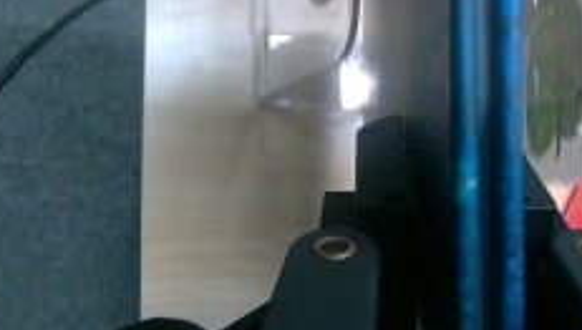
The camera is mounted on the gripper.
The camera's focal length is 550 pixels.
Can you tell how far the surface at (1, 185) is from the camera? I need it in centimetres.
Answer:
91.1
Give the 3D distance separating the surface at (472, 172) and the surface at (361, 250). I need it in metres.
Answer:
0.019
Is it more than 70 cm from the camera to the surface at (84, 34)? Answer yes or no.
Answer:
Yes.
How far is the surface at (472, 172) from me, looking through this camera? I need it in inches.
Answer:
2.5
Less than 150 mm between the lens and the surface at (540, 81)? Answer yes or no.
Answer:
No.
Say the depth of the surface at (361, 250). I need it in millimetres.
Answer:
74
